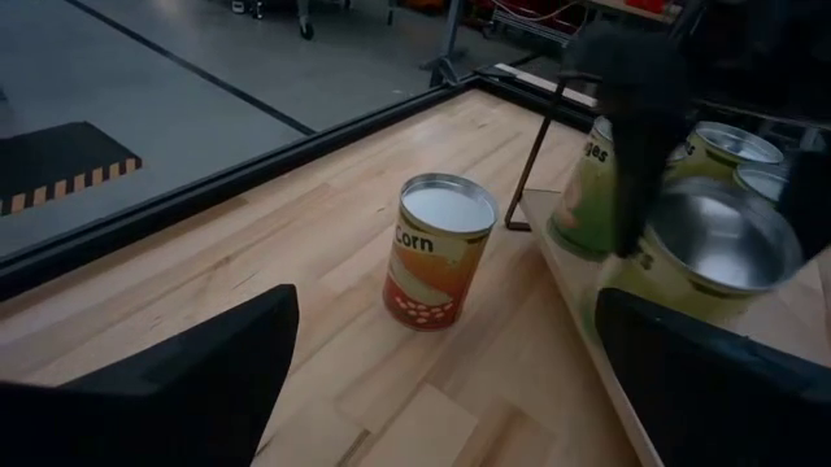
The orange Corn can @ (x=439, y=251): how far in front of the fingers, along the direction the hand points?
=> 0.155 m
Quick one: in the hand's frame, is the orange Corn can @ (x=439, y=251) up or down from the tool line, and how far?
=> 0.045 m down
